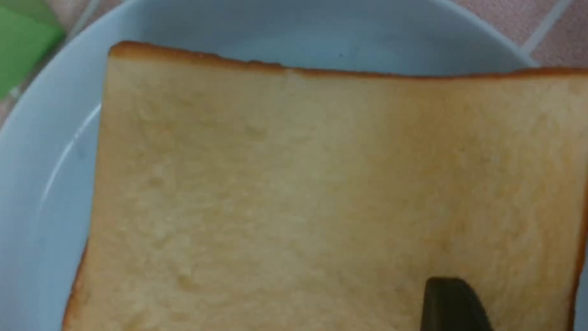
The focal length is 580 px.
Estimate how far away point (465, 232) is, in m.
0.122
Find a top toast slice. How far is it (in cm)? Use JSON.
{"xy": [312, 195], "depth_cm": 13.1}
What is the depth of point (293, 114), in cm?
13.1
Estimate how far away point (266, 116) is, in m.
0.133
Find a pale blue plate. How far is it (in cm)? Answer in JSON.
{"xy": [22, 227], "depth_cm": 18.3}
